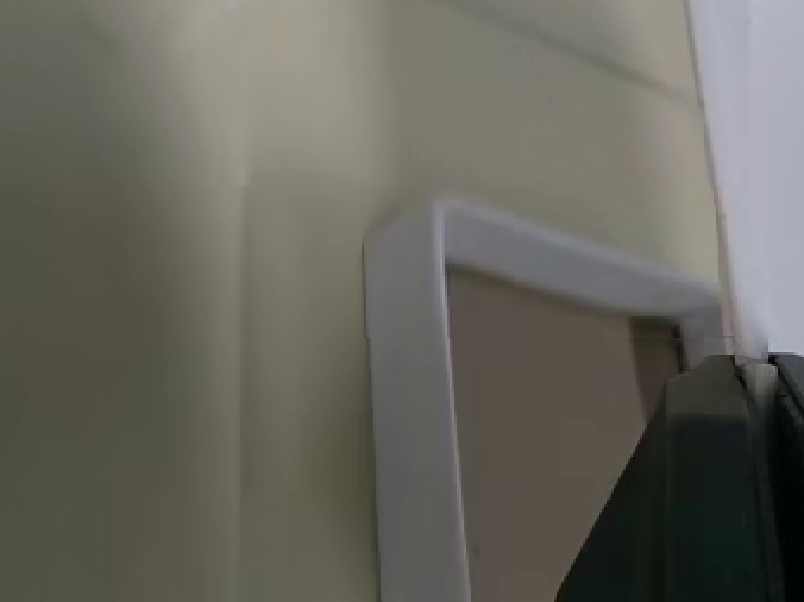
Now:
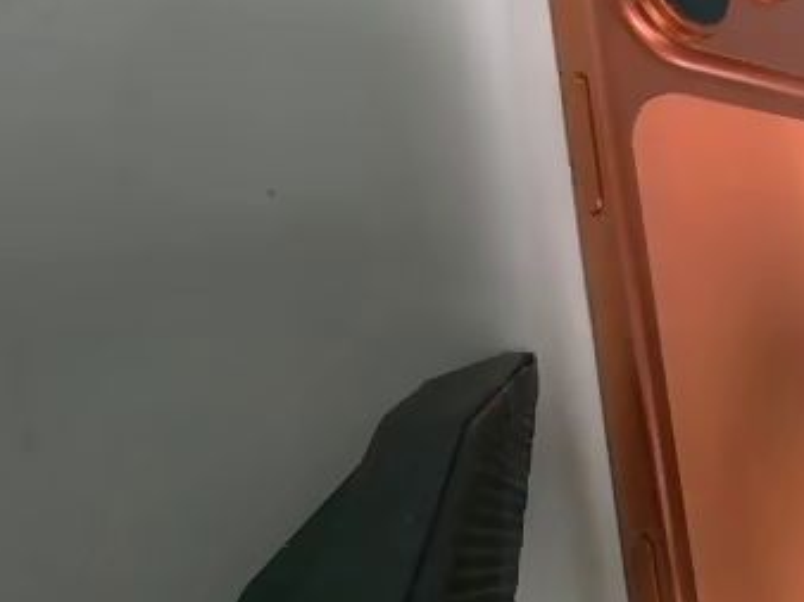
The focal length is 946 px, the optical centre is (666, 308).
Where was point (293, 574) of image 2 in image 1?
on the gripper
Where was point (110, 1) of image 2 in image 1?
out of view
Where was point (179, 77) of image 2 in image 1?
out of view
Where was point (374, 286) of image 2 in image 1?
out of view
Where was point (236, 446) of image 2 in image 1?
out of view
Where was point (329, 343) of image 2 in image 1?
out of view
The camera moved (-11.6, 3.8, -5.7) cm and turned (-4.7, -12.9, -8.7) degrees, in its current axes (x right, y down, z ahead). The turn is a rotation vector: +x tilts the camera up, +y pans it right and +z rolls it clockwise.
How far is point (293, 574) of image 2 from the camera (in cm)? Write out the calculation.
Match in image 1: it moves with the camera, so can't triangulate
Depth: about 6.8 cm
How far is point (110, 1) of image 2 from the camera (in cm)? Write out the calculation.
Match in image 1: out of view, so can't triangulate
Depth: about 8.7 cm
